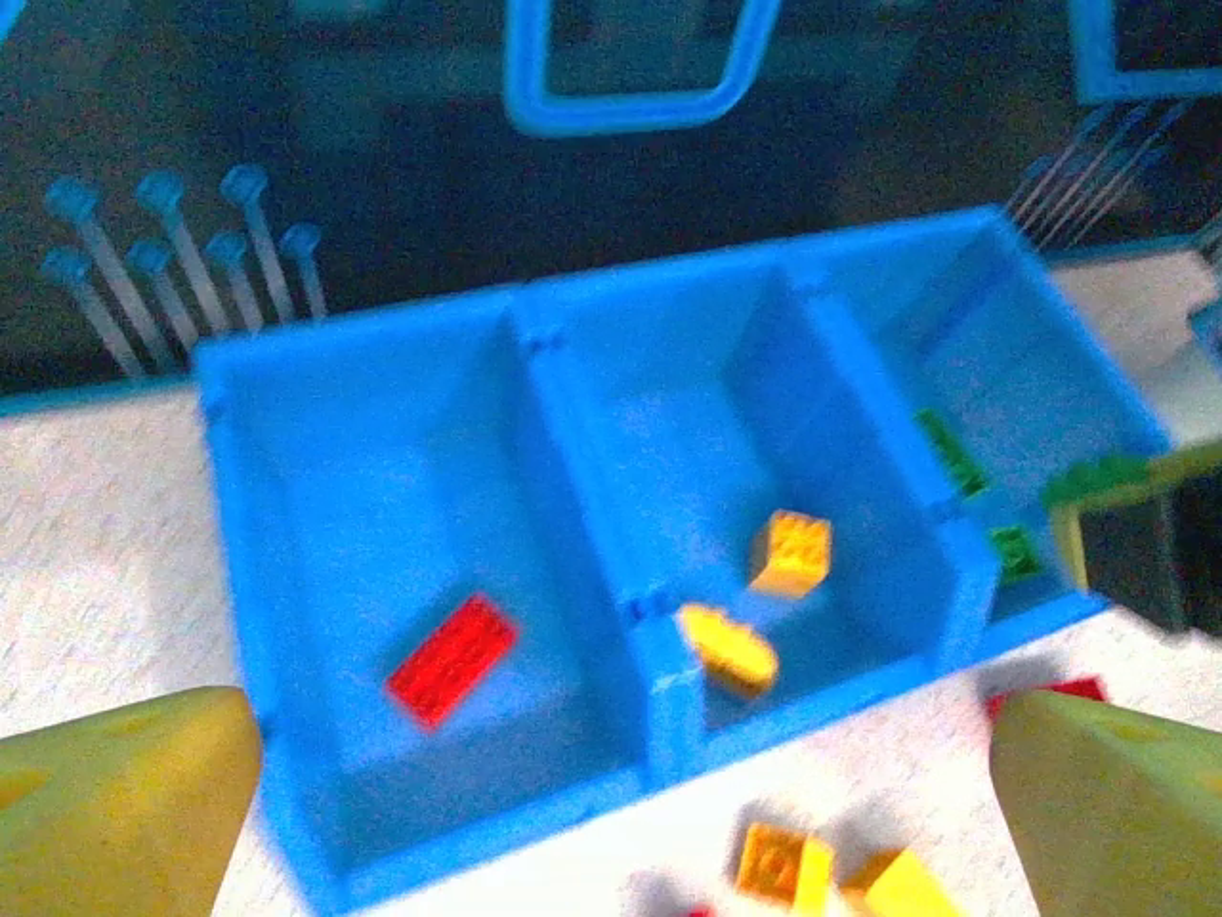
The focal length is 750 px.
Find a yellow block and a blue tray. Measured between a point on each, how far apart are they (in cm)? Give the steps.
Yellow block: pixel (787, 864), depth ≈ 34.5 cm
Blue tray: pixel (569, 447), depth ≈ 33.0 cm
Gap across the image ≈ 21.9 cm
Depth gap = 34.5 - 33.0 = 1.5 cm
Total distance = sqrt(gap across the image^2 + depth gap^2) = sqrt(21.9^2 + 1.5^2) = 22.0 cm
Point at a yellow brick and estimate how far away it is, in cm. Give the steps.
Location: (791, 553)
Edge pixels: (752, 547), (829, 562)
Size in pixels = sqrt((829 - 752)^2 + (562 - 547)^2) = 78 px
Actual size ≈ 4.4 cm
Depth = focal length * actual size / size in pixels = 750 * 4.4 / 78 = 42.3 cm
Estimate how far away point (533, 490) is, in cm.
40.1
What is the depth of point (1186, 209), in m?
0.65
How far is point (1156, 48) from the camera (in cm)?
46.0
